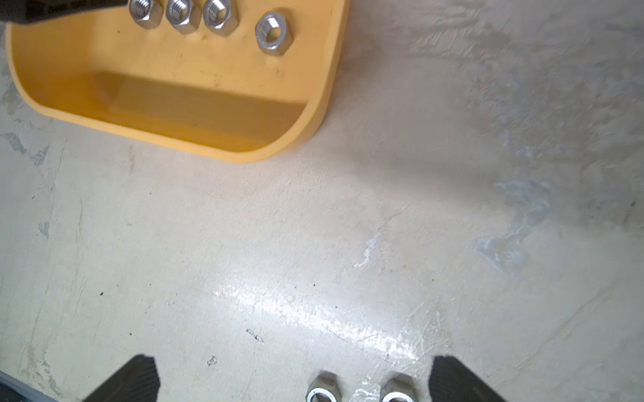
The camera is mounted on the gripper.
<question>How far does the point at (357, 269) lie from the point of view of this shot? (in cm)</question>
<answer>22.2 centimetres</answer>
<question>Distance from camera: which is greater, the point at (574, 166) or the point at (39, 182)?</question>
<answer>The point at (39, 182)</answer>
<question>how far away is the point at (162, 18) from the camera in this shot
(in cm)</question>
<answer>24.3 centimetres</answer>
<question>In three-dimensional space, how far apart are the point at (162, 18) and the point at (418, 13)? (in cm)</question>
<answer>20.6 centimetres</answer>
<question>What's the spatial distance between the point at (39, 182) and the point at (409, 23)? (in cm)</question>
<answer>38.0 centimetres</answer>
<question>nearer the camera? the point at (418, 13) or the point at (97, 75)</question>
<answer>The point at (418, 13)</answer>
